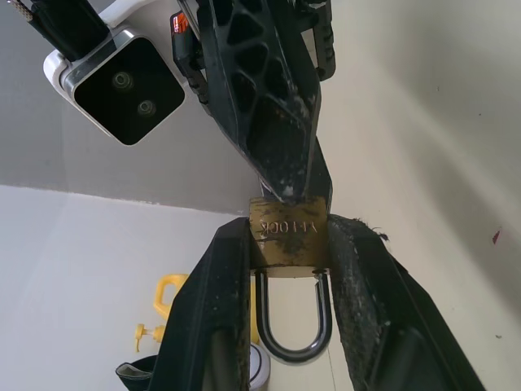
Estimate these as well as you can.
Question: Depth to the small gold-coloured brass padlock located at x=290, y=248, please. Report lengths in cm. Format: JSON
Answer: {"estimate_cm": 8.9}

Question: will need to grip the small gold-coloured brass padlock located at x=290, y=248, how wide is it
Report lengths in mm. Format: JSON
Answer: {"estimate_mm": 21}

